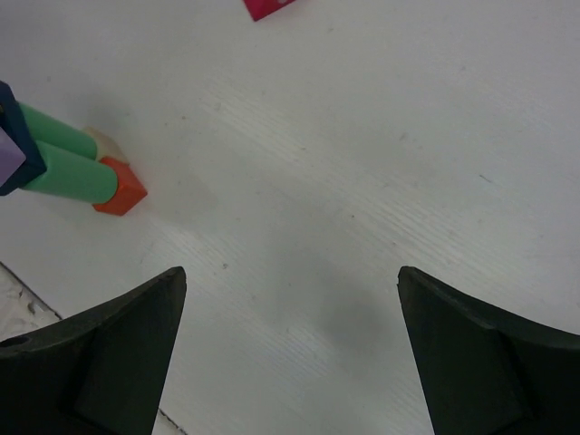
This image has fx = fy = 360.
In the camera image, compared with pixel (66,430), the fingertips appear higher.
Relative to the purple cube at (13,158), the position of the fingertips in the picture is lower.
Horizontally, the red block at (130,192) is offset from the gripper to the left.
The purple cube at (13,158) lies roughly 15.3cm from the fingertips.
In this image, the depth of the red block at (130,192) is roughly 26.2cm.
